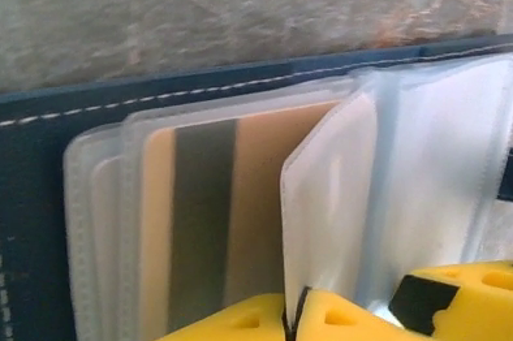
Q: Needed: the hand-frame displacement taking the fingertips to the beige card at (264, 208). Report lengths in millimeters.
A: left: 5; up: 13; forward: 16
